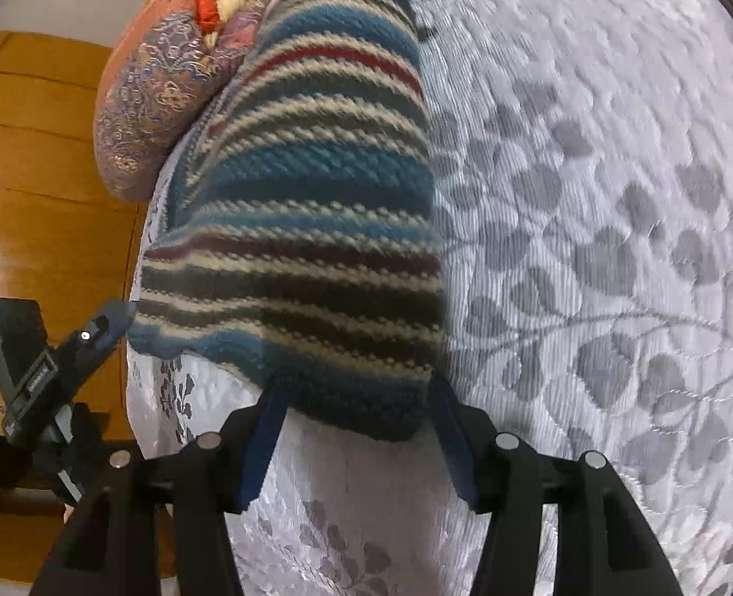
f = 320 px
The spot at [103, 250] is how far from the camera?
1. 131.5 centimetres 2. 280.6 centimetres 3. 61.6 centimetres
1.
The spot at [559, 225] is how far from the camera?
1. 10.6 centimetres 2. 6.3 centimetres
1.
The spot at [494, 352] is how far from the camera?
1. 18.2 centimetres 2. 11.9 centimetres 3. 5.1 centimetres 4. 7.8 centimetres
2.
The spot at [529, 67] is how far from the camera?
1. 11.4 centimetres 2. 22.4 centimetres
1.
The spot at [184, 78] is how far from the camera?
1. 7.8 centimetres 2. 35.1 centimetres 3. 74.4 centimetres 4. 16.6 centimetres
2.
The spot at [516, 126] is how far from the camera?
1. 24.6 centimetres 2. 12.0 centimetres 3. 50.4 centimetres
2.
